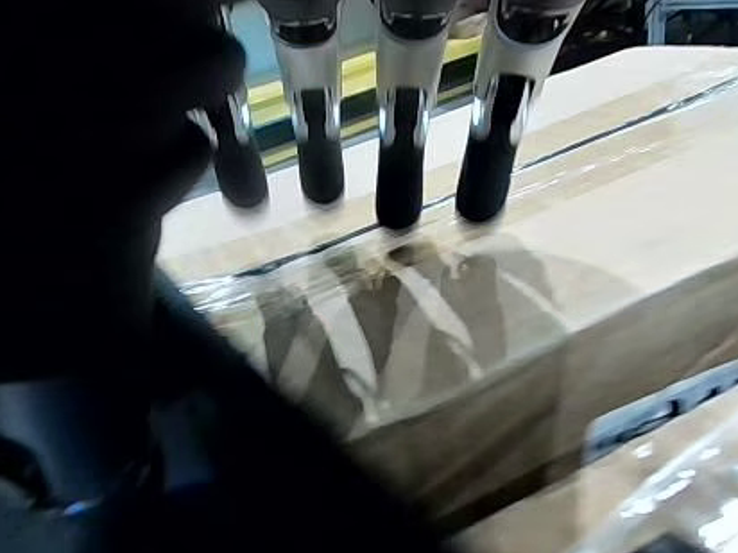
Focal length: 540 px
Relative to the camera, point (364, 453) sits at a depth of 9.3 cm.
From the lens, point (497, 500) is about 10.4 cm away.
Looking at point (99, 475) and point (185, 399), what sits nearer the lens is point (99, 475).
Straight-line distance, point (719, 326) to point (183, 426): 10.9 cm.
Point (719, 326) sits 11.4 cm from the camera.
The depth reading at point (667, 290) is 10.8 cm.
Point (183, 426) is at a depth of 9.9 cm.
